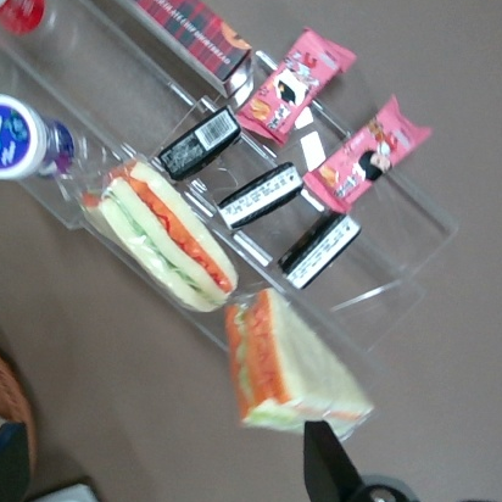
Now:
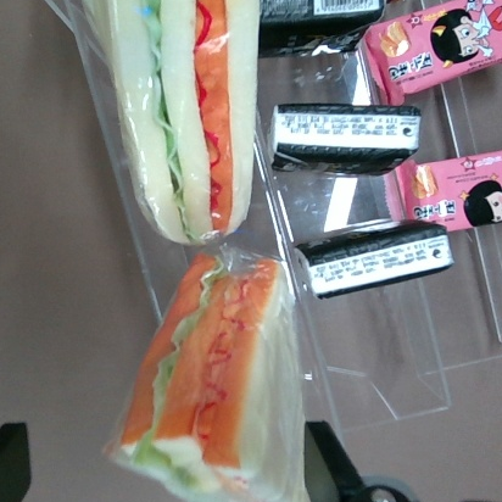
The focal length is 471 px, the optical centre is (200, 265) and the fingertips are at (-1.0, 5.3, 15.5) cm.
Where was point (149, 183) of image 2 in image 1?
[182, 295]
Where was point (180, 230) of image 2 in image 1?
[210, 304]
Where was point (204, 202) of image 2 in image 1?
[213, 285]
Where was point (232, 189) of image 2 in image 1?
[222, 270]
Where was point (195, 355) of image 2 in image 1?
[252, 361]
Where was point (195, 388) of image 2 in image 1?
[260, 377]
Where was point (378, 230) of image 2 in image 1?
[312, 234]
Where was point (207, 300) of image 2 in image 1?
[243, 330]
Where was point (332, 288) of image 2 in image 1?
[305, 280]
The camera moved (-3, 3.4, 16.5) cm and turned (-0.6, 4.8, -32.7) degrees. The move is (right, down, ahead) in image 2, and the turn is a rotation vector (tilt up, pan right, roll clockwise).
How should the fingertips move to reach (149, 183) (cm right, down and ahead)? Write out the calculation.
In image 1: (182, 295)
Lens distortion: small
With the camera's turn undone = (182, 295) rotated by (0.6, -4.8, 32.7) degrees = (132, 265)
Shift in y = 265 - 183 = 82 px
Pixels from centre = 265 - 265 = 0 px
Depth = (focal length × move down - pixels from centre × move ahead) / shift = (471 × 3.4 - 0 × 16.5) / 82 = (1601.4 - 0) / 82 = 1601.4 / 82 = 19.5 cm
Right of the camera = (x - centre x) × depth / focal length = (149 - 200) × 19.5 / 471 = -2.1 cm
Down from the camera = (y - centre y) × depth / focal length = (183 - 265) × 19.5 / 471 = -3.4 cm
Offset = (right, down, depth) - fingertips = (-2.1, -3.4, 19.5) - (-1.0, 5.3, 15.5) = (-1.1, -8.7, 4.0) cm
Between the fingers? no
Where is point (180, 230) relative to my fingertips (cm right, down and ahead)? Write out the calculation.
In image 1: (210, 304)
Lens distortion: small
With the camera's turn undone = (210, 304) rotated by (0.6, -4.8, 32.7) degrees = (151, 288)
Shift in y = 288 - 230 = 58 px
Pixels from centre = 288 - 265 = 23 px
Depth = (focal length × move down - pixels from centre × move ahead) / shift = (471 × 3.4 - 23 × 16.5) / 58 = (1601.4 - 379.5) / 58 = 1221.9 / 58 = 21.1 cm
Right of the camera = (x - centre x) × depth / focal length = (180 - 200) × 21.1 / 471 = -0.9 cm
Down from the camera = (y - centre y) × depth / focal length = (230 - 265) × 21.1 / 471 = -1.6 cm
Offset = (right, down, depth) - fingertips = (-0.9, -1.6, 21.1) - (-1.0, 5.3, 15.5) = (0.1, -6.9, 5.6) cm
Between the fingers? no
